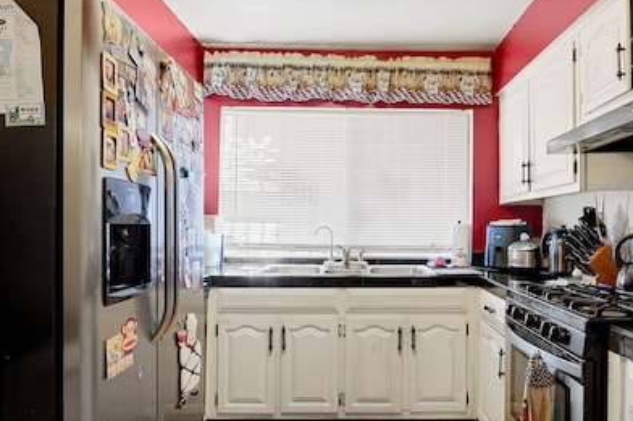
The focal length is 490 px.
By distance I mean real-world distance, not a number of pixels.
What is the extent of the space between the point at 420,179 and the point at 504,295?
4.66ft

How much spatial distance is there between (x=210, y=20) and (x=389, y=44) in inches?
47.8

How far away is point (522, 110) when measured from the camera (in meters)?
2.87

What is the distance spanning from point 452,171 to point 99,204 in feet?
9.08

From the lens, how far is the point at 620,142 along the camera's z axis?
195cm

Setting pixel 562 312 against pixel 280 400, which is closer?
pixel 562 312

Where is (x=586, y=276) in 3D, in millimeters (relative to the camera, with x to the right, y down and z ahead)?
(1341, 328, 2295)

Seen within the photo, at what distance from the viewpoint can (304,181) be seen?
3589 mm

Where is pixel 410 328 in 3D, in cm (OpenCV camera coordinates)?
(56, 69, 278)

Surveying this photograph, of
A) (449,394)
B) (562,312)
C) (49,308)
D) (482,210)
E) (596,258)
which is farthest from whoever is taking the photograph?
(482,210)

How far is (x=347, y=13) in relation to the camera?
3.02 meters

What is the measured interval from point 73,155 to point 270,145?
244 cm

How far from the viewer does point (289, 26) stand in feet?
10.7

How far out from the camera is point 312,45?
3.53 metres

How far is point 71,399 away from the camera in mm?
1181

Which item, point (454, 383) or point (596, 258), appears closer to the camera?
point (596, 258)

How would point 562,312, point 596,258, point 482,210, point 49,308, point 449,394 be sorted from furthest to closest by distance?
point 482,210 → point 449,394 → point 596,258 → point 562,312 → point 49,308

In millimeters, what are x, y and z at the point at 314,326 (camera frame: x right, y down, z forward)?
(-6, 676, 2811)

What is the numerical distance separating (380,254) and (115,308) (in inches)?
95.3

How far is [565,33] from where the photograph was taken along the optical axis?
2.25 metres

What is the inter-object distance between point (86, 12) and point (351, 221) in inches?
99.2

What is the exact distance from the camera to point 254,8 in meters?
3.02

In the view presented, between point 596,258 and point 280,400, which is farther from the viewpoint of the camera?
point 280,400
